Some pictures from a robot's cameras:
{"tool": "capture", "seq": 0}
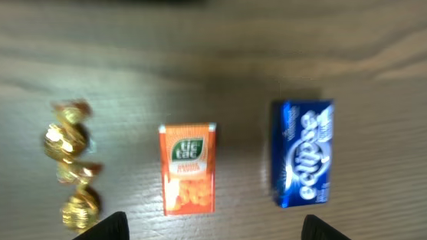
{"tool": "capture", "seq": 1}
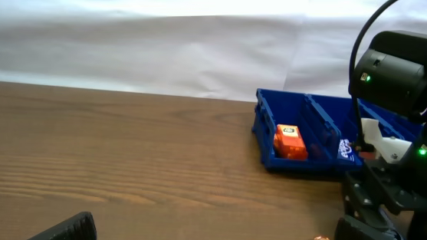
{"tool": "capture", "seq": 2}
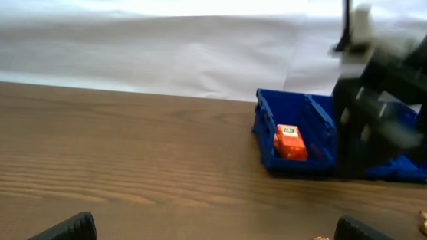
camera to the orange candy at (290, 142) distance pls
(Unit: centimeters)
39 centimetres.
